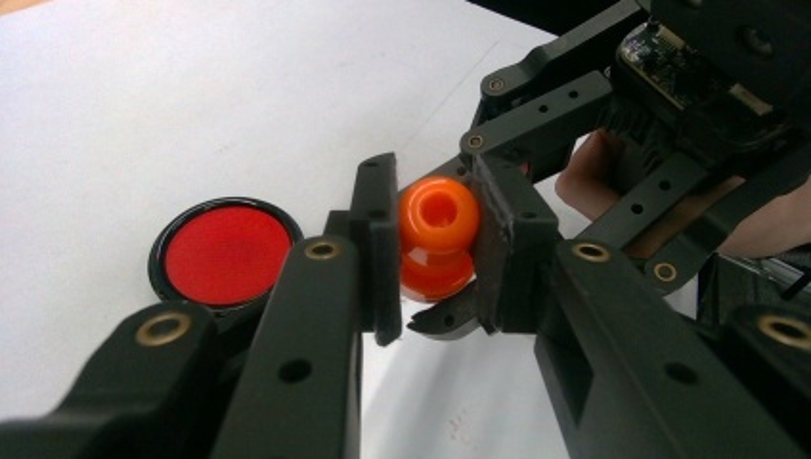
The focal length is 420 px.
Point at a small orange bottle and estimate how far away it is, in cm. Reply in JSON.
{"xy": [437, 203], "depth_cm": 10.4}
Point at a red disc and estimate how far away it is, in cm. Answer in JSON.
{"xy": [228, 245], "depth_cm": 19.5}
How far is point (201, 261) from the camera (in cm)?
18.7
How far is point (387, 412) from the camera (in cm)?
17.2
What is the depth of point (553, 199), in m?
0.270
